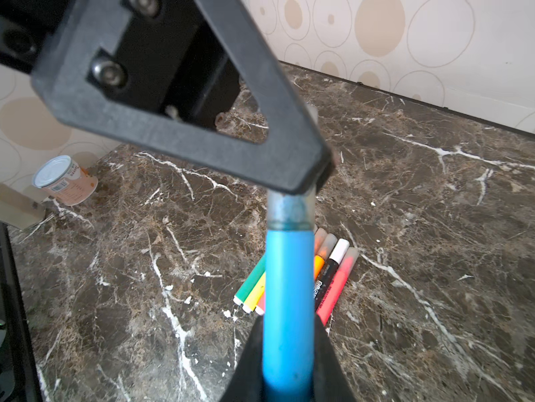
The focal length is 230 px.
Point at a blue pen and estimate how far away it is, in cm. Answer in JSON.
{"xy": [288, 306], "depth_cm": 6.3}
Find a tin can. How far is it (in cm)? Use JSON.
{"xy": [64, 180], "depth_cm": 42.7}
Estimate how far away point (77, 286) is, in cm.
35.9
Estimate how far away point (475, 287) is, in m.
0.261
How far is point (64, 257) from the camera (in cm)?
39.6
